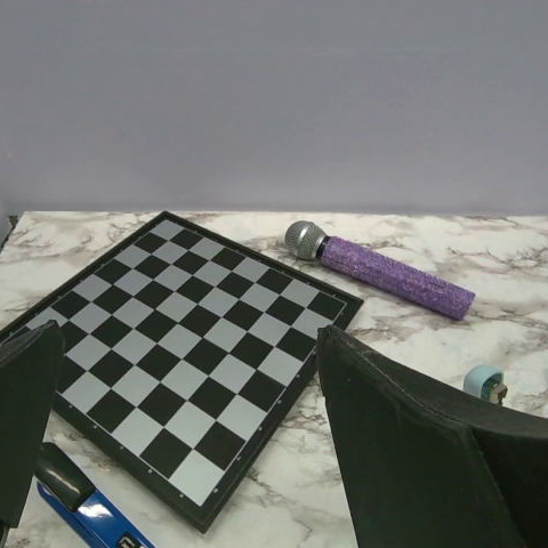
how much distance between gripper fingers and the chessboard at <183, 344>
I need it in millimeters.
350
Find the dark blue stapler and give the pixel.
<85, 507>
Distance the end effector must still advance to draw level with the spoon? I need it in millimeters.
no spoon in this image
